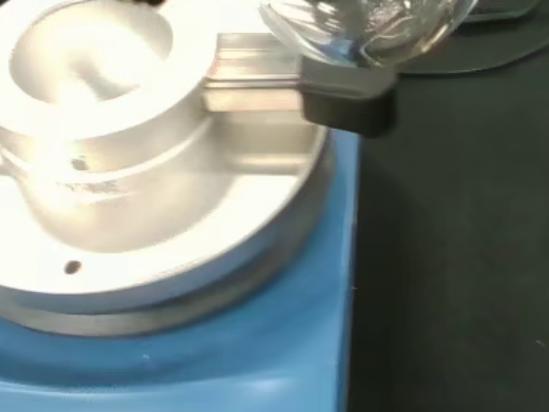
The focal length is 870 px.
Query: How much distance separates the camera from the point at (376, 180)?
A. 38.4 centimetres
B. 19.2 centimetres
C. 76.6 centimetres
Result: A
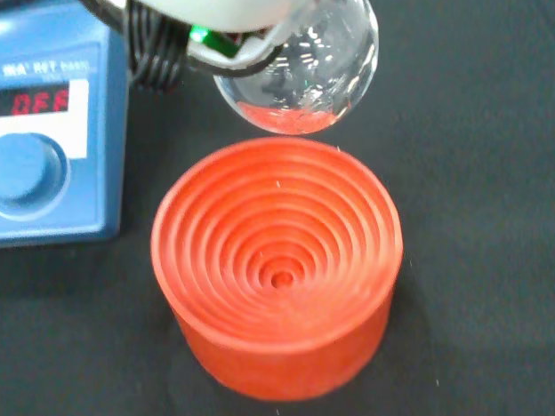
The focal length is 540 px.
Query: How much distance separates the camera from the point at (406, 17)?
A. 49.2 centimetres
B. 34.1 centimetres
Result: B
